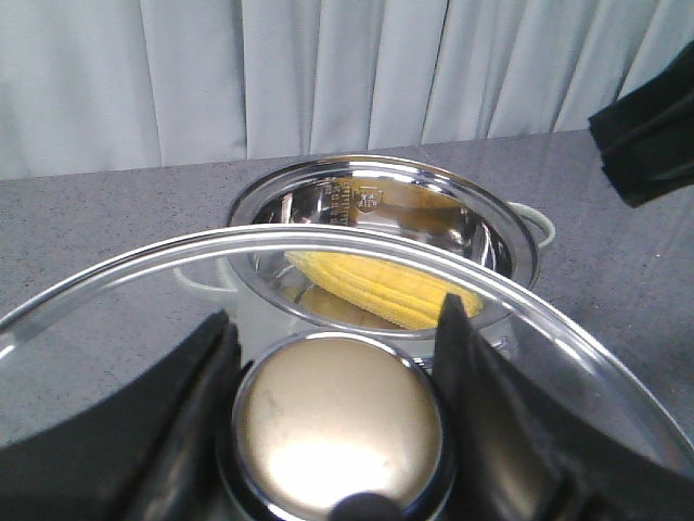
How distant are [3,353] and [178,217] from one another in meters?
0.493

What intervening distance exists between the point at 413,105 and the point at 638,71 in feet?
1.401

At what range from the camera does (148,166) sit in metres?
0.730

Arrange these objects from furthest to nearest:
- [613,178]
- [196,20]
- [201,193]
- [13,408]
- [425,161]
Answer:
[425,161] → [201,193] → [196,20] → [13,408] → [613,178]

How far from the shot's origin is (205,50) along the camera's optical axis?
0.662m

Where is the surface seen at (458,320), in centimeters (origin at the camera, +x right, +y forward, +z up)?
(2.4, 11.5, -1.8)

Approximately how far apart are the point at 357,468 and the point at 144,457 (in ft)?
0.115

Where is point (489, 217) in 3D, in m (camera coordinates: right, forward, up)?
(0.118, 0.444, 0.016)

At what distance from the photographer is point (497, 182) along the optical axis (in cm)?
77.5

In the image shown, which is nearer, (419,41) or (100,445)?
(100,445)

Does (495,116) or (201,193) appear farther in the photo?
(495,116)

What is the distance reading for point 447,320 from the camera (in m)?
0.120

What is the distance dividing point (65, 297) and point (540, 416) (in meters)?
0.149

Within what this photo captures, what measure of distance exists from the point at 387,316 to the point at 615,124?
22.9 cm

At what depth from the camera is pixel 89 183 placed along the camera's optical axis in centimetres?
68.7

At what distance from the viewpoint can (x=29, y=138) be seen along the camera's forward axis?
2.163 ft

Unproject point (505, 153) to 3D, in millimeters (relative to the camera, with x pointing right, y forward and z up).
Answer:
(255, 862, 134)

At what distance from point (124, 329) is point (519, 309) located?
15.56 inches

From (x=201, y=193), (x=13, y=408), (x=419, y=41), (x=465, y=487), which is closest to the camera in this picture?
(x=465, y=487)

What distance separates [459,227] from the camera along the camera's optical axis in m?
0.470

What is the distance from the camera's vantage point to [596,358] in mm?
176

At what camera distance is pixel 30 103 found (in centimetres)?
63.6

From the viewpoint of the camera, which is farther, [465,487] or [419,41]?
[419,41]
